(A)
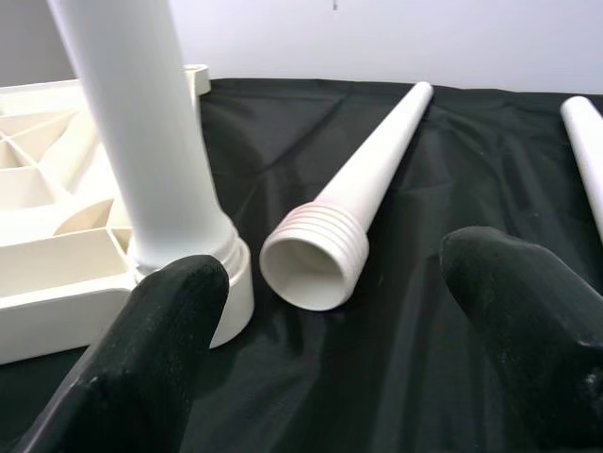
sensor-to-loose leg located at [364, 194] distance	0.251 metres
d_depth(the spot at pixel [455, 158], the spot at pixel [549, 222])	0.102 metres
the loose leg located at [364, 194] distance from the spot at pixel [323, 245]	0.077 metres
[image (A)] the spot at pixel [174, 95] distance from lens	0.140 metres
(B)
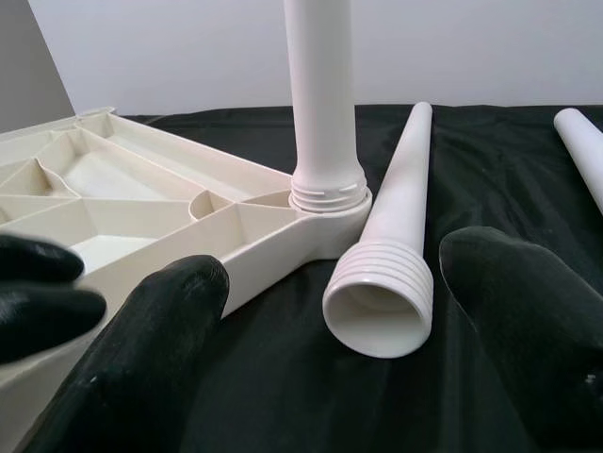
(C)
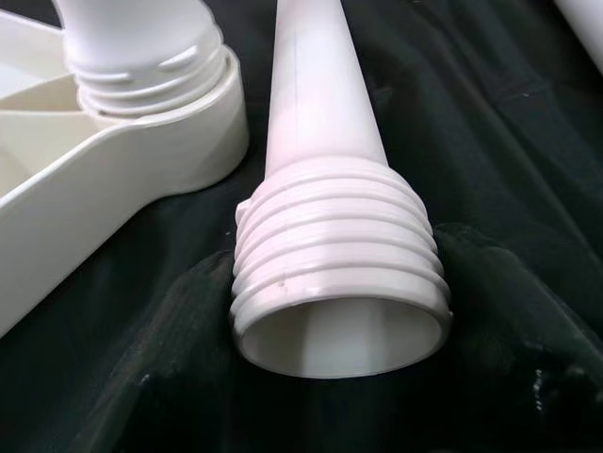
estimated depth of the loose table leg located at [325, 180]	0.078 metres
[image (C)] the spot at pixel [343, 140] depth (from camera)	0.099 metres
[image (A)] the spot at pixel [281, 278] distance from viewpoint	0.204 metres
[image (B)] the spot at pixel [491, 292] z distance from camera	0.077 metres
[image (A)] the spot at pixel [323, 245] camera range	0.187 metres
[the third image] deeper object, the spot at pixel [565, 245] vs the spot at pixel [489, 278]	the spot at pixel [565, 245]
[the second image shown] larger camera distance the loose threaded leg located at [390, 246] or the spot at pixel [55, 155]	the spot at pixel [55, 155]
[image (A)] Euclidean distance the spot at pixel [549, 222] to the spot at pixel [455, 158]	0.122 metres
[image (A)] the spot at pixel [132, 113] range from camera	0.135 metres
